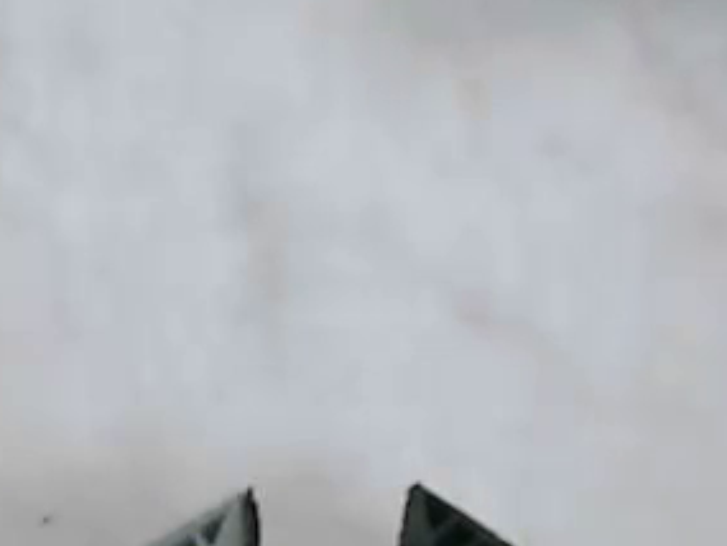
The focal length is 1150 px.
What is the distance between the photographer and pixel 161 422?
0.144m

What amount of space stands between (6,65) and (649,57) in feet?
0.277

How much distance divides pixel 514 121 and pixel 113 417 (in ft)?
0.206

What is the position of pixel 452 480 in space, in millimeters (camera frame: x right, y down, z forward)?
(11, 25, 138)

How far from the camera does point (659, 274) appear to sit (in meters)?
0.140

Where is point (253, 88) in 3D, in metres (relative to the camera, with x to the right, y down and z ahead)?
(-0.014, -0.024, 0.151)

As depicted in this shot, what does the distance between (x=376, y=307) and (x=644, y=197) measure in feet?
0.116

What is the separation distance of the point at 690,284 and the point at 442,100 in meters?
0.038

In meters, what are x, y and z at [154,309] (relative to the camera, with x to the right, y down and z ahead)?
(-0.027, 0.005, 0.147)

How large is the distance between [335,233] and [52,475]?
47 mm

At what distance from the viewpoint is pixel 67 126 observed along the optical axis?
0.504ft

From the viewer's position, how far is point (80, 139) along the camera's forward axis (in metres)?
0.153

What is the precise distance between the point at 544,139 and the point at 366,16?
0.093ft

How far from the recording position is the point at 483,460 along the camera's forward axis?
13.8 centimetres

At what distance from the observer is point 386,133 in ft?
0.485

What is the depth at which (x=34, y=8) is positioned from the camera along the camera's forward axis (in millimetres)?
157

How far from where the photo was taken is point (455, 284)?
14.3 cm

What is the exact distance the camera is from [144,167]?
5.95 inches
